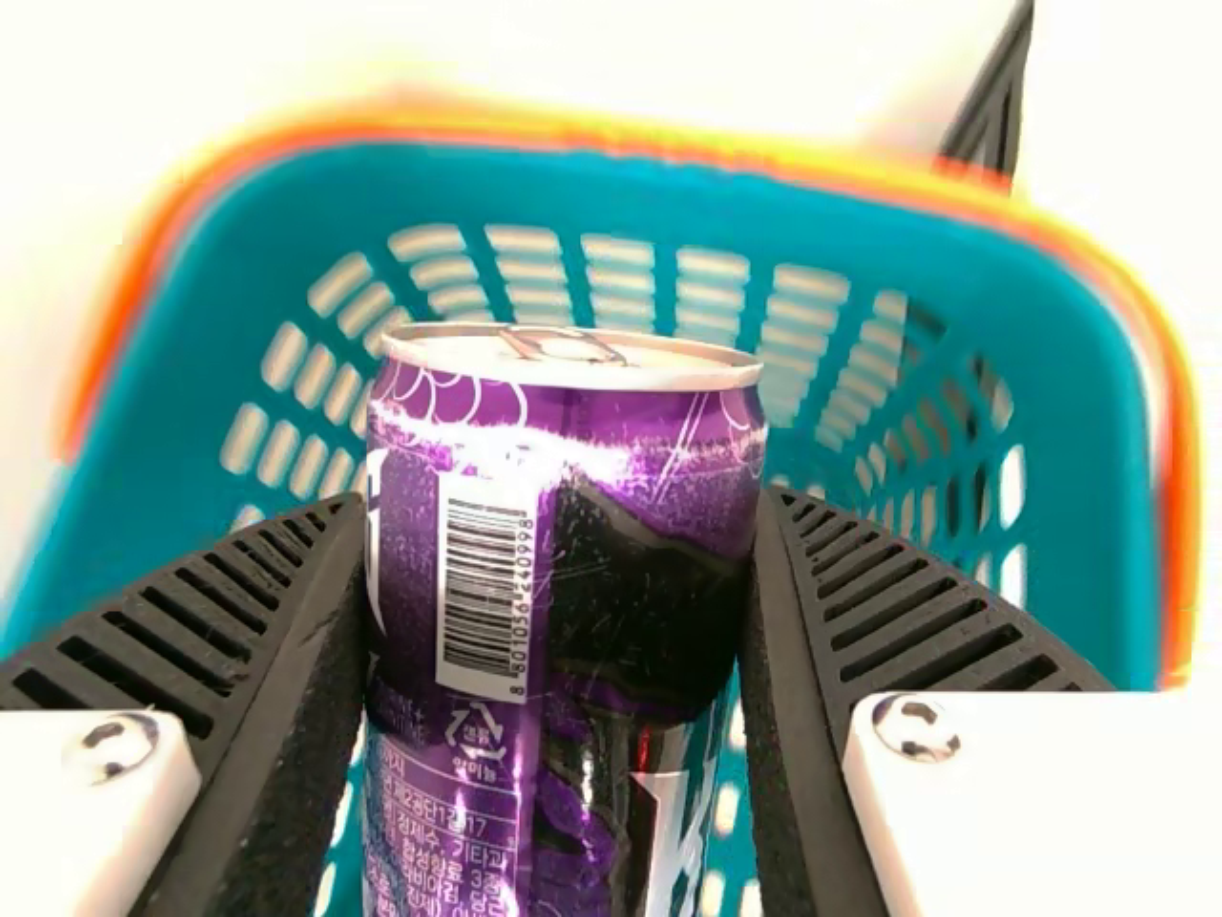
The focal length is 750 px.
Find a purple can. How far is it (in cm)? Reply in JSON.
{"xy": [566, 472], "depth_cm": 8.6}
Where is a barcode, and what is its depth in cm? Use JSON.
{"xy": [485, 526], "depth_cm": 8.8}
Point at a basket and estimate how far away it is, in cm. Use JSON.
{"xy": [957, 392], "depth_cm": 24.4}
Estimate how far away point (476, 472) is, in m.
0.087
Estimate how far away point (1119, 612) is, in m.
0.162
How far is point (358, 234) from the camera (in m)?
0.247
